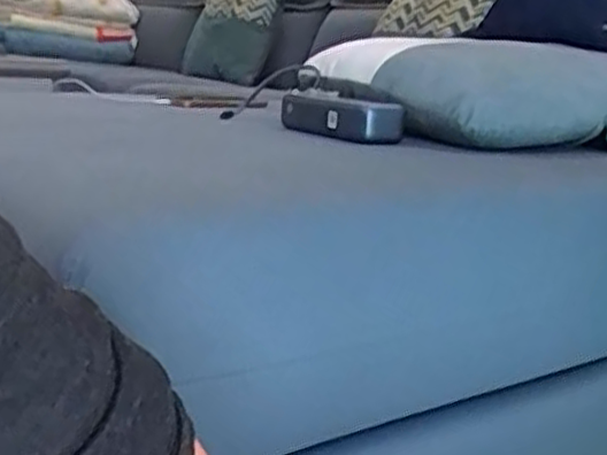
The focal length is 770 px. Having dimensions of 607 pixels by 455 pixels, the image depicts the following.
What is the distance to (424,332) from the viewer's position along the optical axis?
39.95 inches

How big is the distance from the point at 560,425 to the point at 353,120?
33.4 cm

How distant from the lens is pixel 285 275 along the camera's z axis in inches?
42.81

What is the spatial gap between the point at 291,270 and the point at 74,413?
84.0 cm

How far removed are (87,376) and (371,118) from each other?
53.5 centimetres

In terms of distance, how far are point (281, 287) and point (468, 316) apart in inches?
10.84

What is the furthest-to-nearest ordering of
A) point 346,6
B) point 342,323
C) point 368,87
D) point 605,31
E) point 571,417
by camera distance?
1. point 346,6
2. point 342,323
3. point 605,31
4. point 368,87
5. point 571,417

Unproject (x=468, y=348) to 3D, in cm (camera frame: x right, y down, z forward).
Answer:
(22.6, 16.6, 104.7)

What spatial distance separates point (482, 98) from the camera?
0.767 m

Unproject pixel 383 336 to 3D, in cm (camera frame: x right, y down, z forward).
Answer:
(11.0, 14.9, 105.1)

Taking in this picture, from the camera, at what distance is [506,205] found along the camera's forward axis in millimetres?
795

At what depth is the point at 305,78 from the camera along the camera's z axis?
3.107 ft

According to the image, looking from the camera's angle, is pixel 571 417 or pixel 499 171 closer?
pixel 571 417

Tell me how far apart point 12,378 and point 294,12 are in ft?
7.085

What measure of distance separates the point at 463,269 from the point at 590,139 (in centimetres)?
20.6

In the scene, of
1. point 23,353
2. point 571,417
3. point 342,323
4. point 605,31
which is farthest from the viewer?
point 342,323

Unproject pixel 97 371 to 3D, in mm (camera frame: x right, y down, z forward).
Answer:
(-68, 48, 255)

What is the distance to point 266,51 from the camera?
7.176 feet

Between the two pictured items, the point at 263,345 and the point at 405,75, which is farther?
the point at 263,345

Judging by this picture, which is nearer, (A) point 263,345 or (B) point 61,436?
(B) point 61,436

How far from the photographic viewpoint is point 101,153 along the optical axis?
121.5 cm

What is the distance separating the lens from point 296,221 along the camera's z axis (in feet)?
3.381

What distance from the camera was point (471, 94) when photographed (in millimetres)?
732
